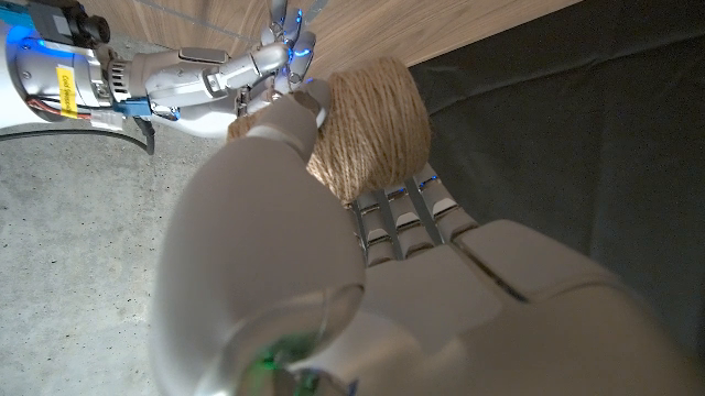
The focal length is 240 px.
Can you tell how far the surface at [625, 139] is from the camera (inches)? 10.8 in.
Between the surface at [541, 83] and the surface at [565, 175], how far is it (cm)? 12.7 cm.
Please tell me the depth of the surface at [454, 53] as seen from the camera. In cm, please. 47.5 cm.
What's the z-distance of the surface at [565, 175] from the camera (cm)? 32.0 cm.
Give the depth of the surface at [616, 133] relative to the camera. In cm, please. 28.1 cm.
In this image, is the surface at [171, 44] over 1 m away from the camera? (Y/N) N.
